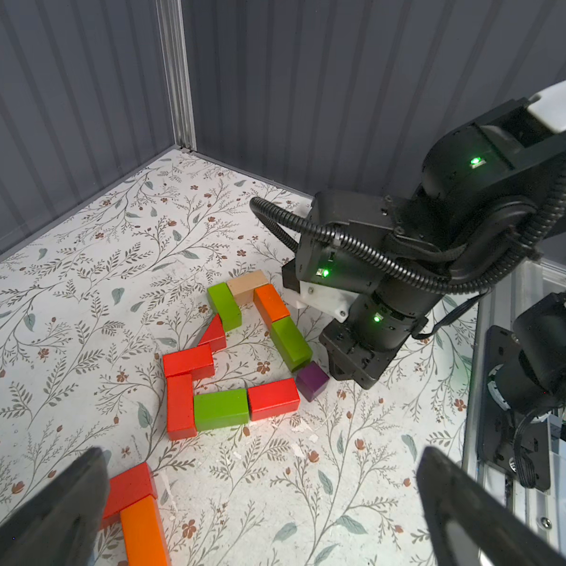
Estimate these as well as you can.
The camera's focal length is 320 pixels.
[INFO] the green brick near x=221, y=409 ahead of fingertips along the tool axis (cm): 19
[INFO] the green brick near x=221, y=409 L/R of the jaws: left
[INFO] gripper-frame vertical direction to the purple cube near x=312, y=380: down
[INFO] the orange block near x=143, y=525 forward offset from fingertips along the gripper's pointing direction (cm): 10
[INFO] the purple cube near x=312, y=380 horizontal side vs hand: right
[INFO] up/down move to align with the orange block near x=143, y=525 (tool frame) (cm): 22 down
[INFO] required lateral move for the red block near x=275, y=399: right
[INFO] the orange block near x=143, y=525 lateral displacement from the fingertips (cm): 11 to the left
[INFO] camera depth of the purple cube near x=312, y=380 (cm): 39
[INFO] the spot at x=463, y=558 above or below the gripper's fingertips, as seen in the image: below
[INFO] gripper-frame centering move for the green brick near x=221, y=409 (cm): 4 to the left, 19 down
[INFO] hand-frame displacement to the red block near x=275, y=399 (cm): 2 to the right, 19 down, 21 forward
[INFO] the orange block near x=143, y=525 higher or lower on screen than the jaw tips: lower
